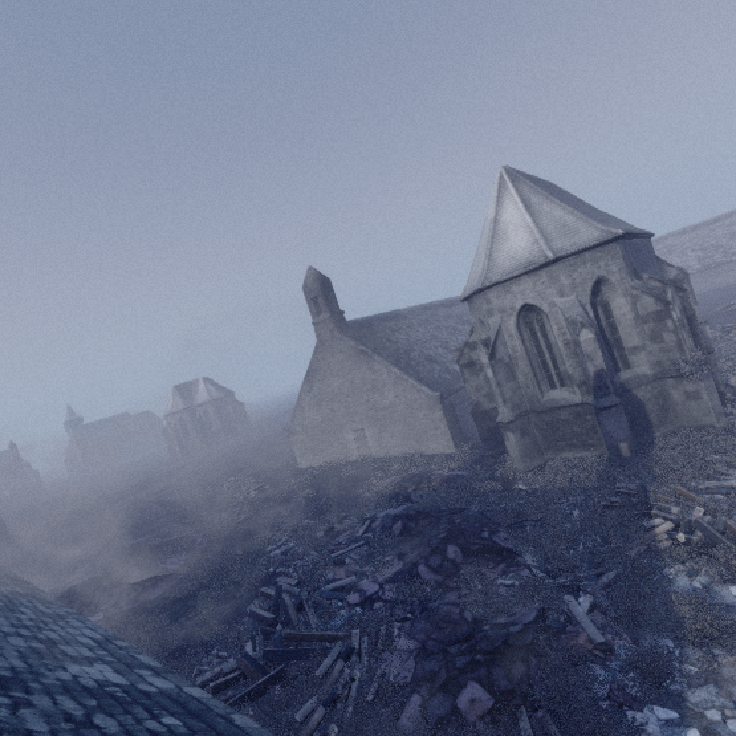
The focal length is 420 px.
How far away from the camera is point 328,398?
94.6 feet

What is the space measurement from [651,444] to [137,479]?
209 feet

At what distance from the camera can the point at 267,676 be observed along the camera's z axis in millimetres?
9290

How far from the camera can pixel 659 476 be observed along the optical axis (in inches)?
535

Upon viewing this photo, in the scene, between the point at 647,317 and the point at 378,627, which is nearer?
the point at 378,627

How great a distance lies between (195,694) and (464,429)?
69.3ft

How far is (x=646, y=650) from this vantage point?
7662mm

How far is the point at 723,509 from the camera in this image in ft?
35.3

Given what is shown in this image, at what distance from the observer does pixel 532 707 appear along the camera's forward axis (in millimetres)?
7209

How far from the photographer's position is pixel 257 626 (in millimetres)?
12092

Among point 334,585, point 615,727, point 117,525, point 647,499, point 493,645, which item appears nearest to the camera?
point 615,727

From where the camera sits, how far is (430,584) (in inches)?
449

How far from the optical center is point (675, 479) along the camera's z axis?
1258 cm

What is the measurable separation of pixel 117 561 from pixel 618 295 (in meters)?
26.0

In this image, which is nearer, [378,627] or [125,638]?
[378,627]

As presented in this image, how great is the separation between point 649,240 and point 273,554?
2406 centimetres

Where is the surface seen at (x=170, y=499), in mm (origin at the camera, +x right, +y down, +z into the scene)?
(-17418, 11502, 36533)

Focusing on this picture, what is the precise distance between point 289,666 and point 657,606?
7662 millimetres

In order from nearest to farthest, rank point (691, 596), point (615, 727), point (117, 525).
point (615, 727)
point (691, 596)
point (117, 525)

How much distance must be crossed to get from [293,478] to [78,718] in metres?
26.2

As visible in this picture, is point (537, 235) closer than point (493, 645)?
No

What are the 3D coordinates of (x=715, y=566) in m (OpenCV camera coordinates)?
(6.97, 4.01, 9.04)

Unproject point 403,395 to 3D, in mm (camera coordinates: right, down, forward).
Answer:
(1984, 1601, 24699)
